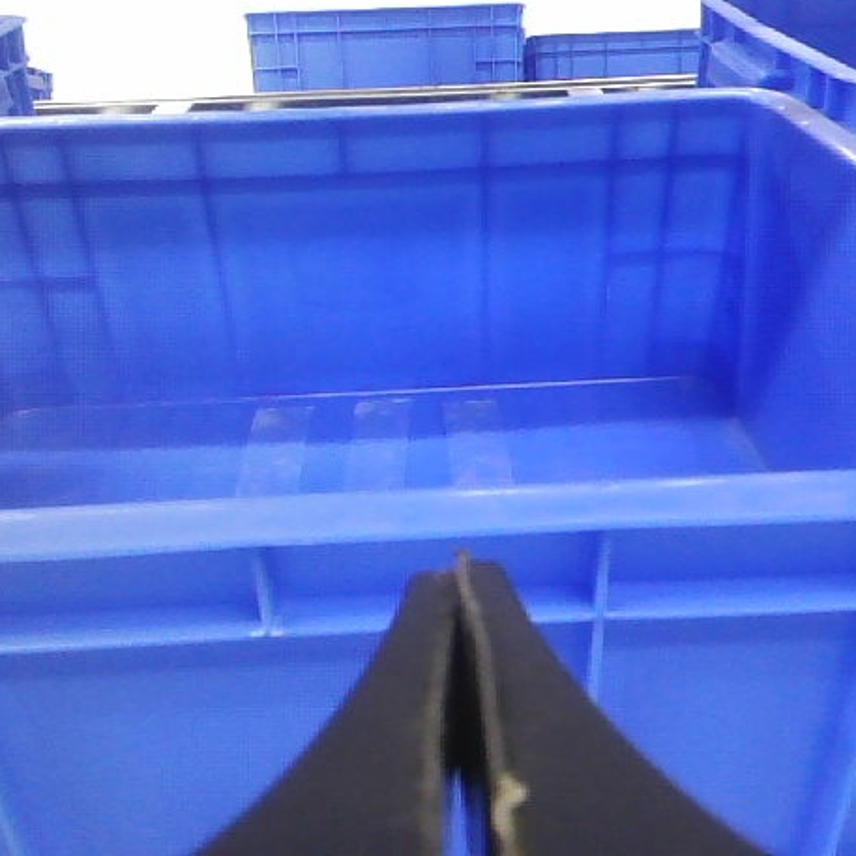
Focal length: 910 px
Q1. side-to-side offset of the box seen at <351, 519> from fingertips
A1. left: 19 mm

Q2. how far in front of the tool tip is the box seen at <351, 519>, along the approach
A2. 51 mm

